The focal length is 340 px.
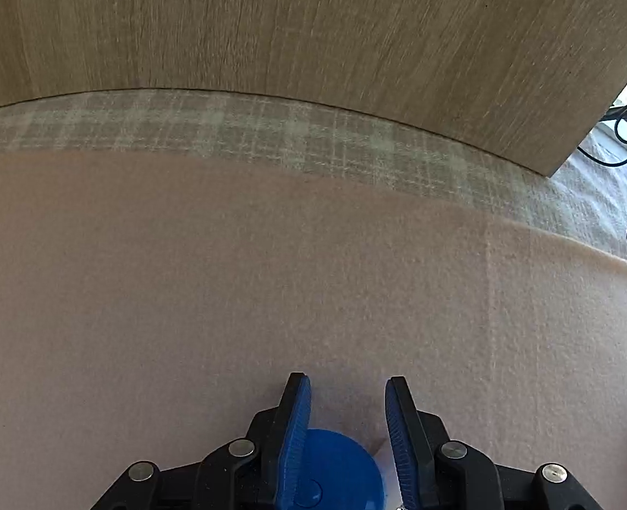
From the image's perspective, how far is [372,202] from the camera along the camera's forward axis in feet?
0.535

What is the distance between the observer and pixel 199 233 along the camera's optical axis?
5.66 inches

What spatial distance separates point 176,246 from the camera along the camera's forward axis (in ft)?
0.458

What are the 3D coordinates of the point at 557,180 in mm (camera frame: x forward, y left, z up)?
(204, -181, 63)

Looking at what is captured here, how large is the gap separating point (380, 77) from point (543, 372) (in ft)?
0.596

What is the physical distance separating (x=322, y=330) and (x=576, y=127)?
0.204 metres

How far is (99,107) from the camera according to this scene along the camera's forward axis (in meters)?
0.166

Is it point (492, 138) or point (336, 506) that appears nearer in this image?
point (336, 506)

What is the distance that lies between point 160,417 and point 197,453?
20 mm

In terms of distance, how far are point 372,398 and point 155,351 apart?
0.090 meters

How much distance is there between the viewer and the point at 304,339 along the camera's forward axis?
13.3 centimetres

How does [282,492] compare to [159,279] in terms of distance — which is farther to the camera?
[159,279]

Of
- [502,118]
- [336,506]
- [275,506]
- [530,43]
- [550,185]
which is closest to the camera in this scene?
[275,506]

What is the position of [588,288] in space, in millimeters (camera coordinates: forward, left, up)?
(169, -181, -16)

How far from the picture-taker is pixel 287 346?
0.130 meters

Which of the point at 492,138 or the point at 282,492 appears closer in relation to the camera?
the point at 282,492

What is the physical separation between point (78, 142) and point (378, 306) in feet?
0.620

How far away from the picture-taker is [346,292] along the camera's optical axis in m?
0.143

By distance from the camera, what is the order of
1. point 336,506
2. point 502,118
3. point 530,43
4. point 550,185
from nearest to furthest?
point 336,506 → point 530,43 → point 502,118 → point 550,185

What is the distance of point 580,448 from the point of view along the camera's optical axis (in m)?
0.126

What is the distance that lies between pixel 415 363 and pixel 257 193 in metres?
0.104

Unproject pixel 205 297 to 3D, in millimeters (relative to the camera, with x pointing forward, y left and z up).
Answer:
(133, 44, -16)

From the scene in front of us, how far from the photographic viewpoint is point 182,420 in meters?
0.113
